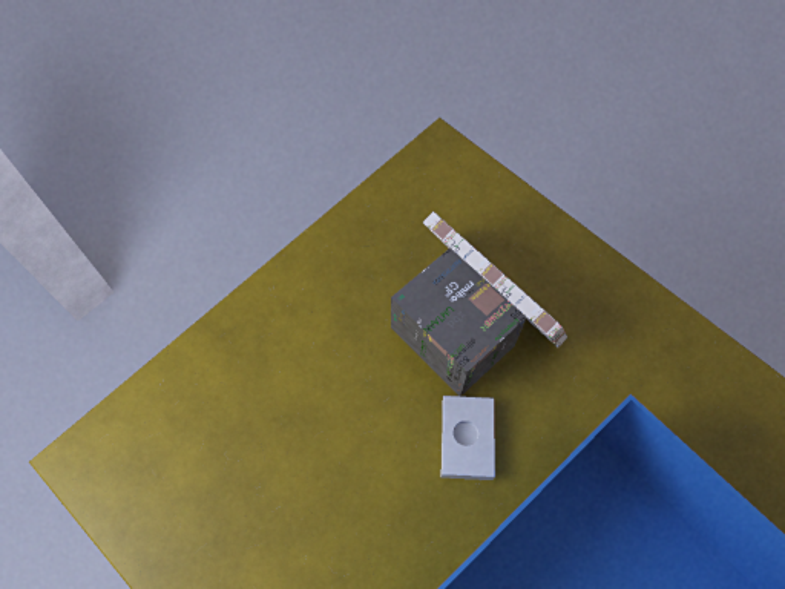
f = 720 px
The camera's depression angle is 64°.
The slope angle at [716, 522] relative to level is 90°.
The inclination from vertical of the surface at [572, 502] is 90°.
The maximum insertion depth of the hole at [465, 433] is 1 cm.
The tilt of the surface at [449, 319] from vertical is 90°.
